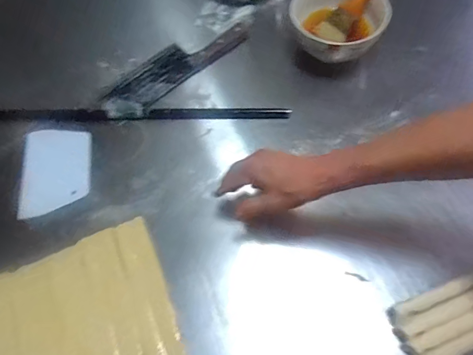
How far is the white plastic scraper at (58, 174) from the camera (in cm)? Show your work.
Edge pixels: (42, 129), (42, 215)
Actual size parallel to the image plane ≈ 13.4 cm
Size in the image = 215 - 129 = 86 px
Focal length ≈ 390 px
Distance = focal length · actual size / size in the image = 390 · 13.4 / 86 = 60.8 cm
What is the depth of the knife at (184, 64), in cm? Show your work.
Edge pixels: (110, 116), (248, 18)
Actual size parallel to the image plane ≈ 29.4 cm
Size in the image = √((248 - 110)² + (116 - 18)²) = 169 px
Distance = focal length · actual size / size in the image = 390 · 29.4 / 169 = 67.8 cm
